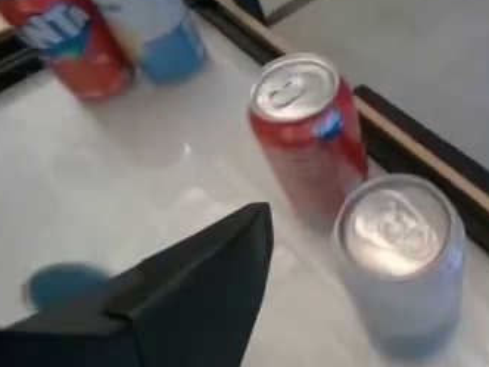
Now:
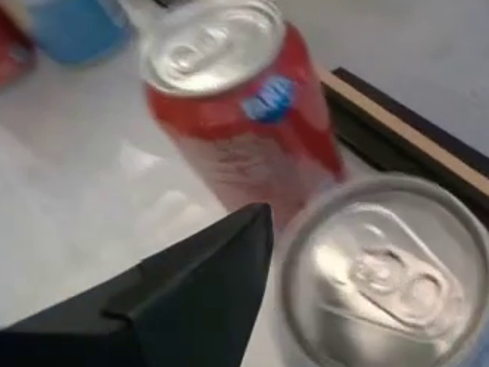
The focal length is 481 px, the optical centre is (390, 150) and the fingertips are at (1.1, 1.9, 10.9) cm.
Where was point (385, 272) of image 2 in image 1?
[395, 227]
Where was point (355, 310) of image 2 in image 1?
[377, 245]
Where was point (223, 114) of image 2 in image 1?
[298, 133]
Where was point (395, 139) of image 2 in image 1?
[403, 150]
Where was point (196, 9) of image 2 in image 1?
[280, 63]
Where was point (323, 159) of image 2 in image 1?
[355, 164]
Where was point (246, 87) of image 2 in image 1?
[314, 118]
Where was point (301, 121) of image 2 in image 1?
[344, 139]
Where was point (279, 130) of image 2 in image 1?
[330, 144]
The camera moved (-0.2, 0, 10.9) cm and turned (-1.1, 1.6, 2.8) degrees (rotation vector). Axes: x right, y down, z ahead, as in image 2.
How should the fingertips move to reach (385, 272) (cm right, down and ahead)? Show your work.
Match in image 1: (395, 227)
Lens distortion: small
With the camera's turn undone = (395, 227) rotated by (1.1, -1.6, -2.8) degrees = (385, 218)
Shift in y = 218 - 272 = -54 px
Pixels from centre = 218 - 150 = 68 px
Depth = (focal length · move down - pixels from centre · move ahead) / shift = (481 · 0 - 68 · 10.9) / (-54) = (0 - 741.2) / (-54) = -741.2 / (-54) = 13.7 cm
Right of the camera = (x - centre x) · depth / focal length = (385 - 390) · 13.7 / 481 = -0.1 cm
Down from the camera = (y - centre y) · depth / focal length = (272 - 150) · 13.7 / 481 = 3.5 cm
Offset = (right, down, depth) - fingertips = (-0.1, 3.5, 13.7) - (1.1, 1.9, 10.9) = (-1.2, 1.6, 2.8) cm
If I closed now, would that point be between the fingertips? no
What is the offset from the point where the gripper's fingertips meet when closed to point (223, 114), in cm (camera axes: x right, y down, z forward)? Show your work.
Match in image 1: (298, 133)
Lens distortion: small
With the camera's turn undone = (298, 133) rotated by (1.1, -1.6, -2.8) degrees = (283, 129)
Shift in x = 283 - 223 = 60 px
Pixels from centre = 283 - 390 = -107 px
Depth = (focal length · move right - pixels from centre · move ahead) / shift = (481 · (-0.2) - (-107) · 10.9) / 60 = (-96.2 - (-1166.3)) / 60 = 1070.1 / 60 = 17.8 cm
Right of the camera = (x - centre x) · depth / focal length = (223 - 390) · 17.8 / 481 = -6.2 cm
Down from the camera = (y - centre y) · depth / focal length = (114 - 150) · 17.8 / 481 = -1.3 cm
Offset = (right, down, depth) - fingertips = (-6.2, -1.3, 17.8) - (1.1, 1.9, 10.9) = (-7.3, -3.2, 6.9) cm
If I closed now, would that point be between the fingertips? no
